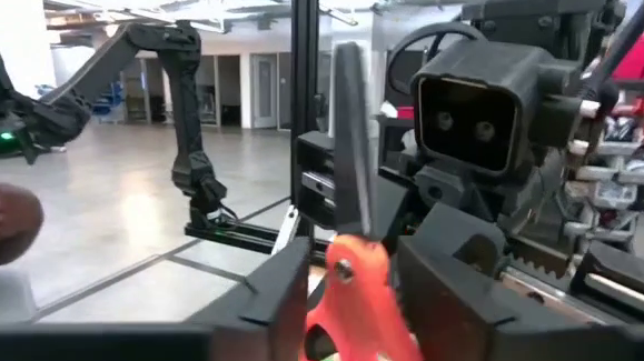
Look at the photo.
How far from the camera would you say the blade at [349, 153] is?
0.080m.
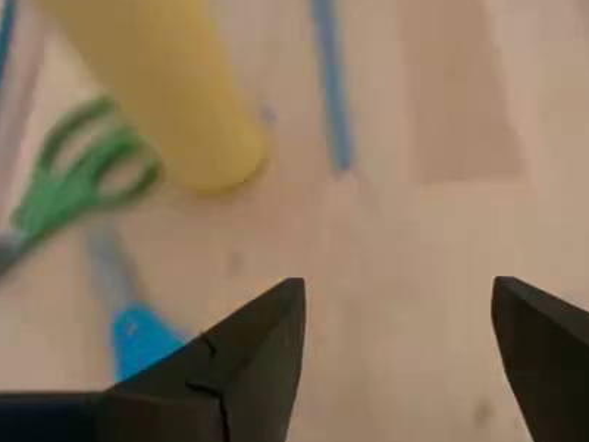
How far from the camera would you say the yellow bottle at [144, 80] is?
0.156m.
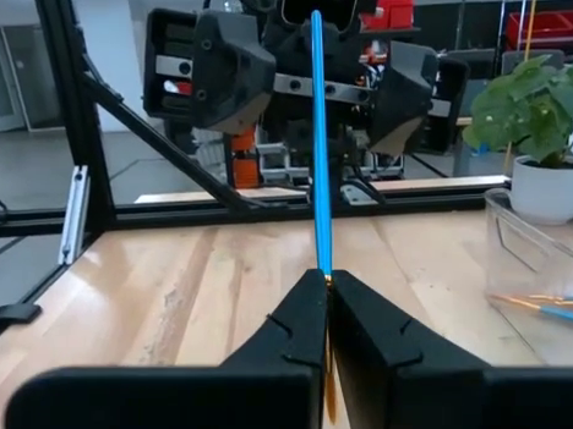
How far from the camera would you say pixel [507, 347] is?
0.332m.
